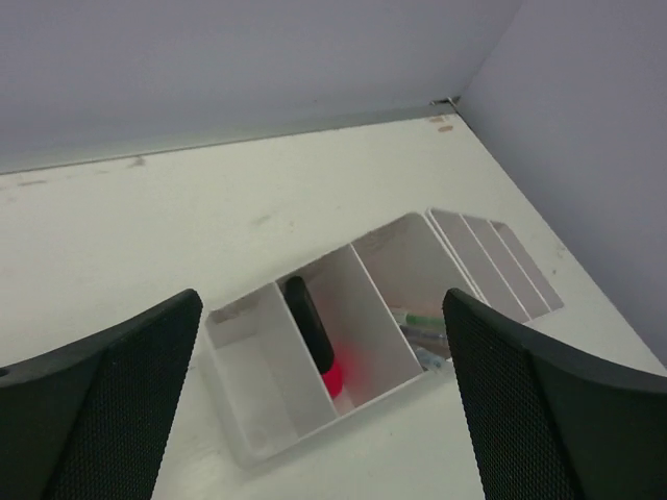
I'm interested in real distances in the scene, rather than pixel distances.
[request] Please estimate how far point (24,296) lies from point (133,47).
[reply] Around 0.215 m.
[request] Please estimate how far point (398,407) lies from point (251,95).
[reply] Around 0.347 m.
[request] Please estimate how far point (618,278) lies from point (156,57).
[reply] Around 0.570 m.
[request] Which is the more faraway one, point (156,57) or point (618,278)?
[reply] My answer is point (618,278).
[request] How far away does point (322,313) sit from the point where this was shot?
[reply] Its depth is about 0.273 m.
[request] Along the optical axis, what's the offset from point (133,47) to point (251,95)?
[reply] 0.104 m farther.
